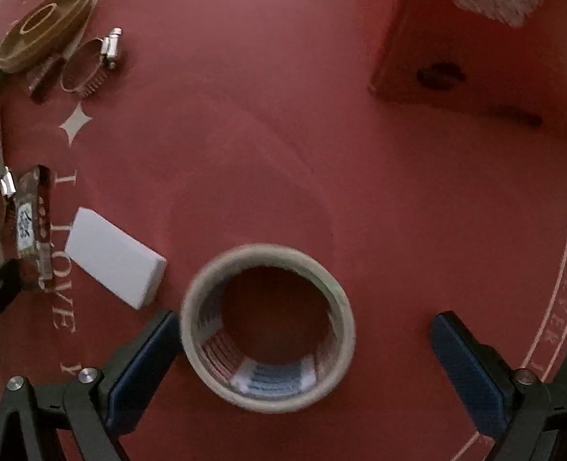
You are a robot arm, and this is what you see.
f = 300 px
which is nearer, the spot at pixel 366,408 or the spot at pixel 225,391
The spot at pixel 225,391
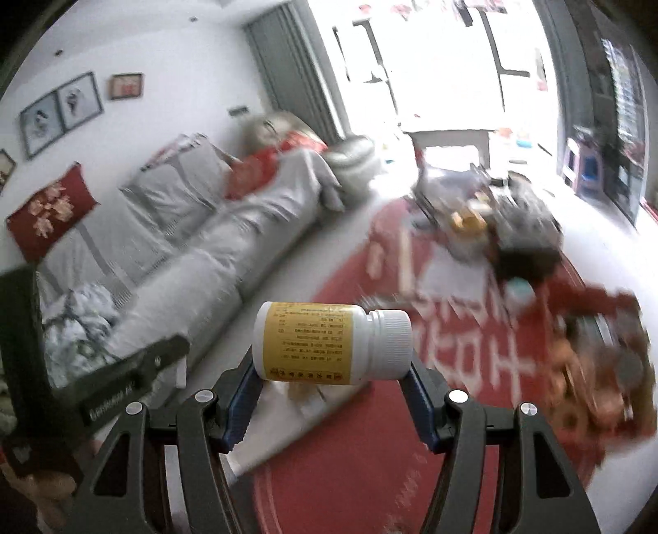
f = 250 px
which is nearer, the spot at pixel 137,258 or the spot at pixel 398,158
The spot at pixel 137,258
